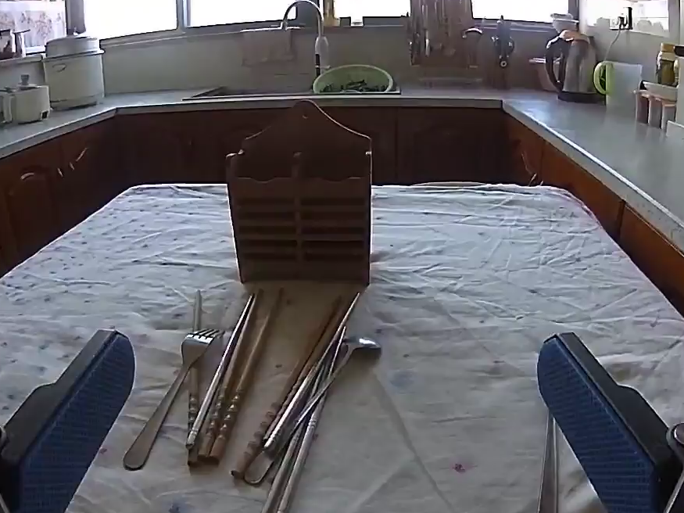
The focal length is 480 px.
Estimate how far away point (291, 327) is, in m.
0.432
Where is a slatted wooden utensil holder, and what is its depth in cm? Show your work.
Pixel: (300, 181)
Edges: (299, 102), (299, 279)
Apparent size = 279 - 102 = 177 px
Actual size ≈ 19.3 cm
Distance from the camera = focal length · actual size / apparent size = 480 · 19.3 / 177 = 52.3 cm
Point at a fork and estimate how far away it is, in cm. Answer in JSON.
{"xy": [196, 342], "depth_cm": 38.6}
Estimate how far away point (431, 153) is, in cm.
162.1
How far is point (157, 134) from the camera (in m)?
1.720
